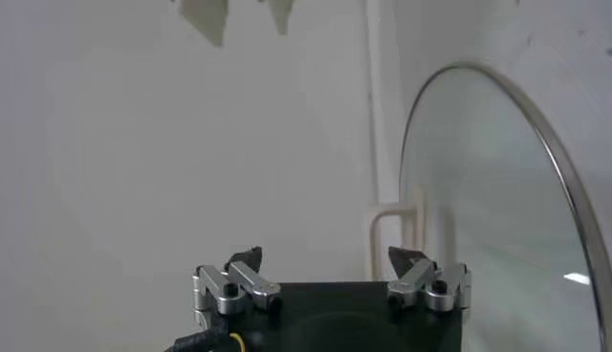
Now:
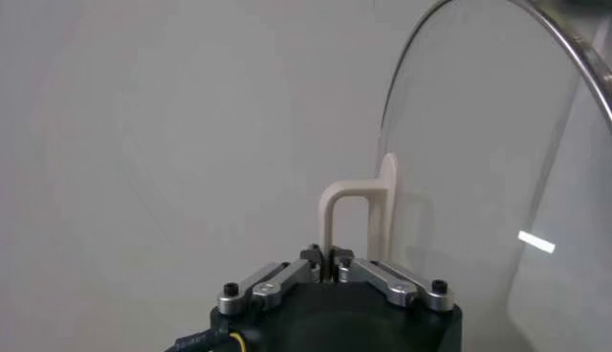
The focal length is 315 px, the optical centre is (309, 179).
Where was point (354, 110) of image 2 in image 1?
[197, 132]
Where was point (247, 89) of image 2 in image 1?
[106, 133]
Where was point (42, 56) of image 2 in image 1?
out of view
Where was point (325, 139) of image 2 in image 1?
[180, 161]
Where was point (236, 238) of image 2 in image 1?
[125, 267]
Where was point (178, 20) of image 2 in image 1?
[41, 89]
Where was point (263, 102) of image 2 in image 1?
[121, 141]
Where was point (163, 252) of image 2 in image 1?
[63, 294]
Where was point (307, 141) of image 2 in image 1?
[165, 165]
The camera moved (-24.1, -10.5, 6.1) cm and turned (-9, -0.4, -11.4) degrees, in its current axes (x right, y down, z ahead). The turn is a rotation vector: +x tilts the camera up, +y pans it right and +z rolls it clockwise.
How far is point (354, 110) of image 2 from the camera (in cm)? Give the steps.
In image 1: (197, 132)
Lens distortion: small
Without the rotation = (197, 132) rotated by (9, 0.4, 11.4) degrees = (212, 58)
Parallax in x = 212 − 354 = -142 px
Pixels from centre = 212 − 309 = -97 px
Depth = (focal length × move right − pixels from centre × move ahead) ÷ parallax = (315 × (-24.1) − (-97) × 6.1) ÷ (-142) = (-7591.5 − (-591.7)) ÷ (-142) = -6999.8 ÷ (-142) = 49.3 cm
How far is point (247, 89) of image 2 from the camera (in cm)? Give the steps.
In image 1: (106, 133)
Lens distortion: small
Without the rotation = (106, 133) rotated by (9, 0.4, 11.4) degrees = (118, 40)
Parallax in x = 118 − 247 = -129 px
Pixels from centre = 118 − 309 = -191 px
Depth = (focal length × move right − pixels from centre × move ahead) ÷ parallax = (315 × (-24.1) − (-191) × 6.1) ÷ (-129) = (-7591.5 − (-1165.1)) ÷ (-129) = -6426.4 ÷ (-129) = 49.8 cm
